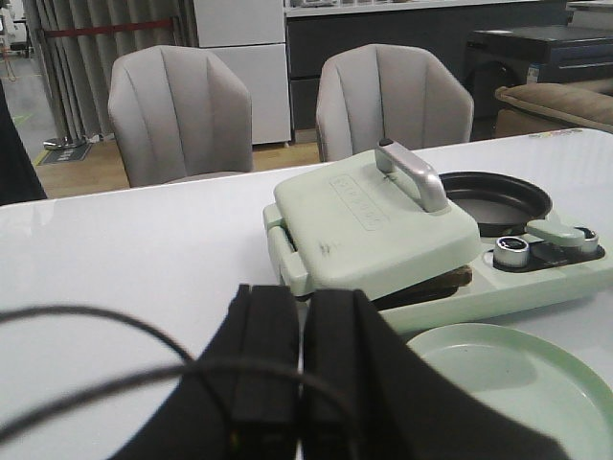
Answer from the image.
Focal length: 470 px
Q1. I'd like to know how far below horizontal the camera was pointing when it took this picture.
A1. 28°

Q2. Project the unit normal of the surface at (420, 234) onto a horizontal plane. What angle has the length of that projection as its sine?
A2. 14°

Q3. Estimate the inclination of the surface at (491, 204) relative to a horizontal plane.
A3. 1°

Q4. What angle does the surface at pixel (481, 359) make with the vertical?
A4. 87°

